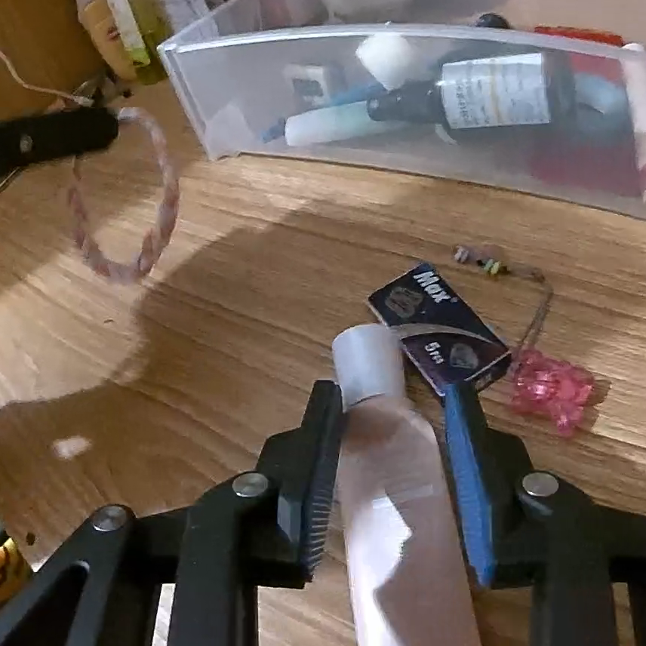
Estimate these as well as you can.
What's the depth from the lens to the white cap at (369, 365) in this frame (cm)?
Roughly 13 centimetres
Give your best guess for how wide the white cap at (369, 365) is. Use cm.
Roughly 2 centimetres
